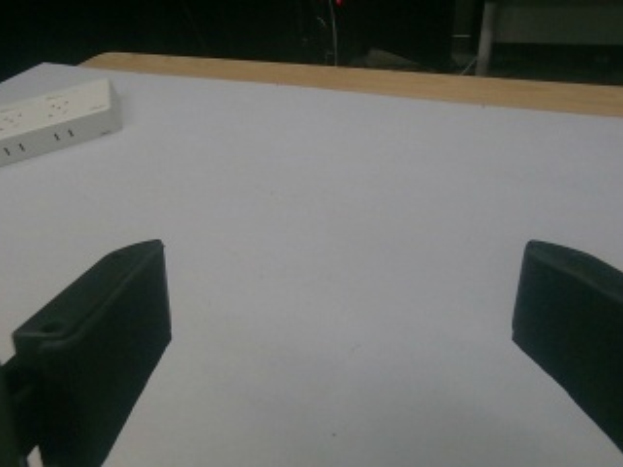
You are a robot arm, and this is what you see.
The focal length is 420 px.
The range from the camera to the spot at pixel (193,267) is 25.0 centimetres.
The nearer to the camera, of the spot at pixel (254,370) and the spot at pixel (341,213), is the spot at pixel (254,370).
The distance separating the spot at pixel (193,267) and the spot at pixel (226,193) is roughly 7.3 centimetres.
